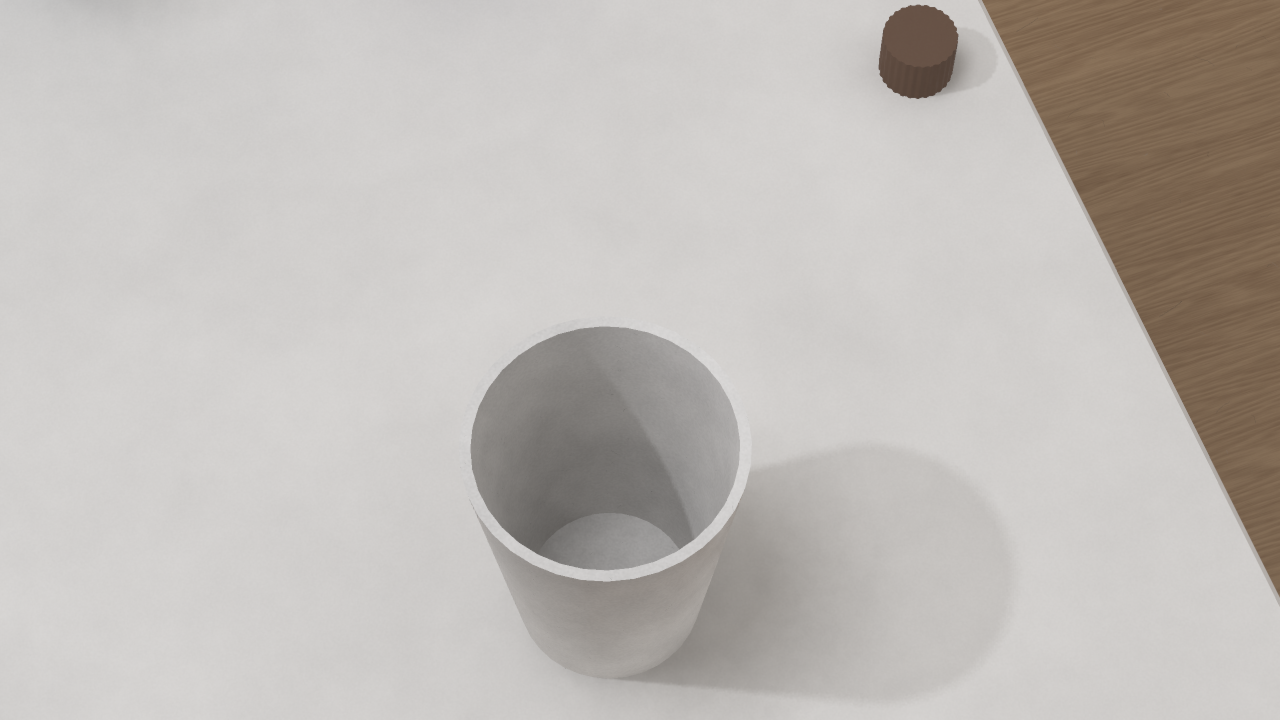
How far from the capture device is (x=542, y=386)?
0.73 meters

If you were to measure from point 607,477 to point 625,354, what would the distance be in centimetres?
6.3

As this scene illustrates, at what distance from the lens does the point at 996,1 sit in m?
1.70

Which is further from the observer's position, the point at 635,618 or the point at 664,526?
the point at 664,526

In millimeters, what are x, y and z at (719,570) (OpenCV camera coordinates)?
(23, 61, 795)

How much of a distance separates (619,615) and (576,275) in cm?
15.4

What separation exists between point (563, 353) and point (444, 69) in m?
0.18

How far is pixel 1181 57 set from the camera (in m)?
1.68

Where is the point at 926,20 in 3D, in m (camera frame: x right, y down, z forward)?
(0.090, -0.106, 0.861)

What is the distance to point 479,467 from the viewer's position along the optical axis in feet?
2.35

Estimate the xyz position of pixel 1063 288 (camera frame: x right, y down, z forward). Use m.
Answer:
(0.129, -0.022, 0.838)

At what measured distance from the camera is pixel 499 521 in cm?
74.3

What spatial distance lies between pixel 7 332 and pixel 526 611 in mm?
196

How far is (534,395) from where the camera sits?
0.73 metres

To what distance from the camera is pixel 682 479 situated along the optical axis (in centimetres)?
76.6

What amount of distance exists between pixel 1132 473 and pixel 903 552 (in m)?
0.07

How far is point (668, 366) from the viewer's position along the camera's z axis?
0.73 meters

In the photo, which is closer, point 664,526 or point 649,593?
point 649,593

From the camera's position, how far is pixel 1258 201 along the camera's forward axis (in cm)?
163.3

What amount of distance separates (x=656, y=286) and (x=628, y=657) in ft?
0.43

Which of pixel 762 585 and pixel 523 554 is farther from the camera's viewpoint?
pixel 762 585
